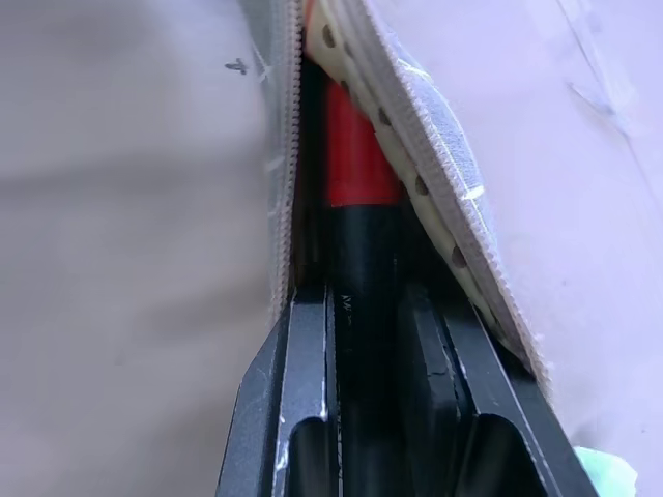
1. Depth of the red marker @ (357, 154) from the viewer (millimetres)? Just the number.
80
2. Tell me the distance from the viewpoint to the spot at pixel (429, 477). [millimetres] Just the number.
65
3. What is the distance between the camera and the spot at pixel (370, 349) (millimetres)? Just the number.
81
4. distance camera the spot at pixel (424, 382)
[millimetres] Just the number.
63
5. The spot at pixel (421, 143) is how far from the camera (millimetres)? Just the number.
67
